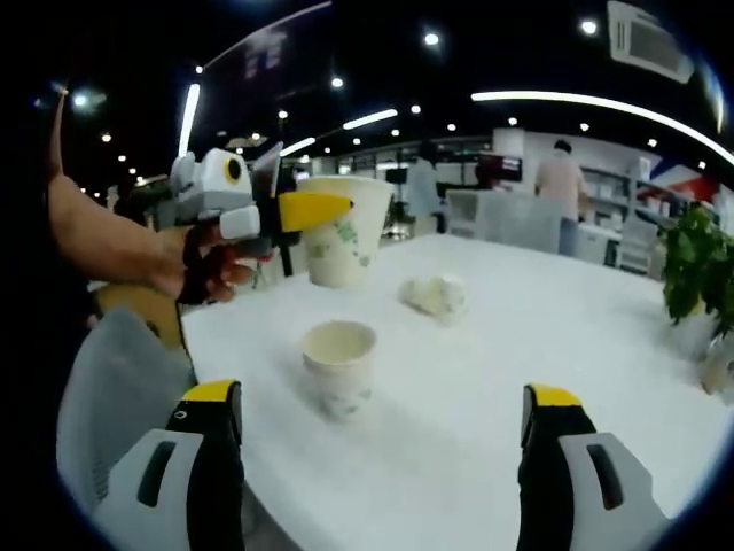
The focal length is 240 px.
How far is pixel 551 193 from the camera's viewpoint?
1730 mm

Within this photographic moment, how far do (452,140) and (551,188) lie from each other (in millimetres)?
4084

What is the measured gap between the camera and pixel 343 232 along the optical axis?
0.553 ft

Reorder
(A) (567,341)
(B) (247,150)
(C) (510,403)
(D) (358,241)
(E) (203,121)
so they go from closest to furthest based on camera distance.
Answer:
(D) (358,241) → (C) (510,403) → (A) (567,341) → (E) (203,121) → (B) (247,150)

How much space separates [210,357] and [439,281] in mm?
427

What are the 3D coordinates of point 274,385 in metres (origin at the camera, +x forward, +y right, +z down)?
(0.287, -0.141, 0.144)

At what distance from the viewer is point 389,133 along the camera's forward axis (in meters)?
5.198

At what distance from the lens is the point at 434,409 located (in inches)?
9.77

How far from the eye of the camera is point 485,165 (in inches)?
101.32

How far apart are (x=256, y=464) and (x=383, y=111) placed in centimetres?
488.1

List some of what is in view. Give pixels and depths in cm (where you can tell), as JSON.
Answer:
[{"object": "potted green plant", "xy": [697, 266]}, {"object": "crumpled white paper", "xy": [434, 294], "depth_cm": 43.2}, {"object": "white table", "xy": [551, 344], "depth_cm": 32.9}]

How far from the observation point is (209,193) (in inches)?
6.44

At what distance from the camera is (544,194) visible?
180.9 cm

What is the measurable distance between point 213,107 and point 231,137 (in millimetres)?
1542

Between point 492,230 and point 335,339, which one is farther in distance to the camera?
point 492,230

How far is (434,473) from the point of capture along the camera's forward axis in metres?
0.169

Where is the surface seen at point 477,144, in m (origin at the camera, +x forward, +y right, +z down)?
(4.649, 2.286, -3.118)

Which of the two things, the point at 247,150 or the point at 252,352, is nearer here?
the point at 252,352
